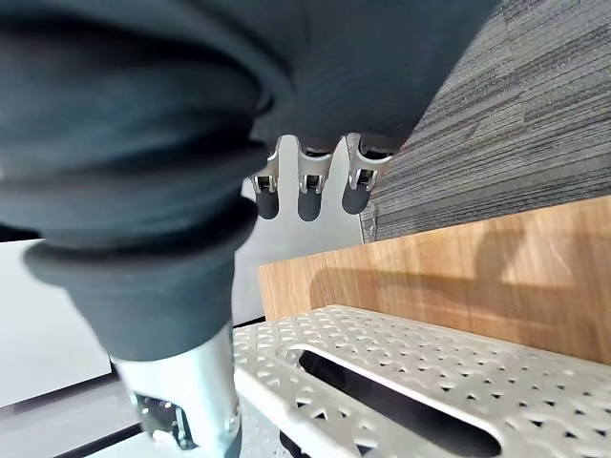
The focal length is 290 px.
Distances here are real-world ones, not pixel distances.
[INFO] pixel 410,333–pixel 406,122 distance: 6 inches
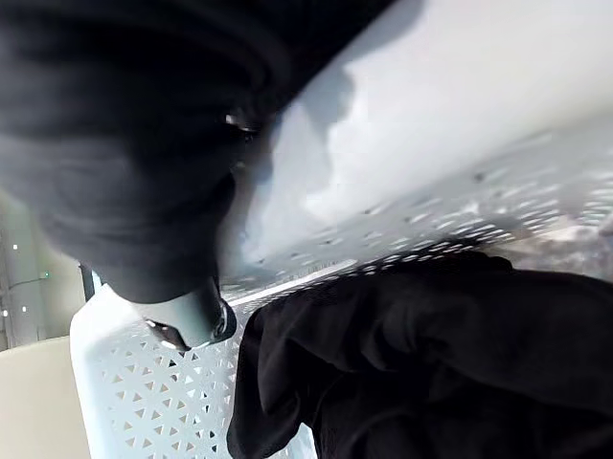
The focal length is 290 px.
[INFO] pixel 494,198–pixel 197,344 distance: 4 inches
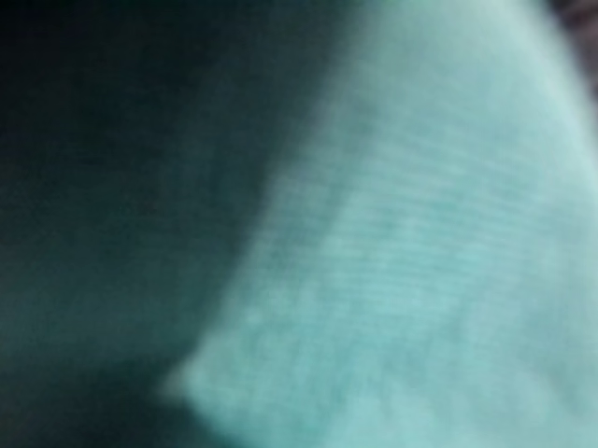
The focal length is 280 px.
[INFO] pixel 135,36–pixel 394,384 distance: 3 inches
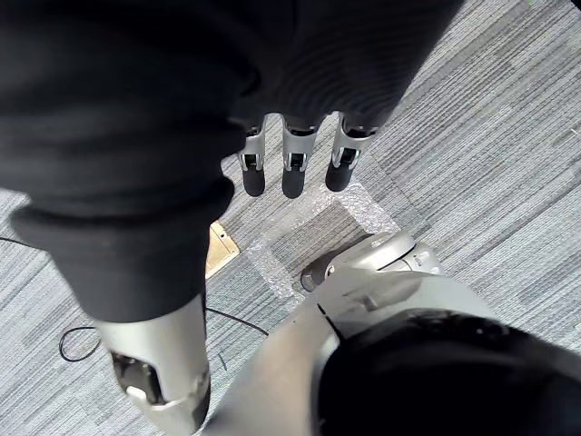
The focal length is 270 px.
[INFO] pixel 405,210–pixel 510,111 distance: 11 inches
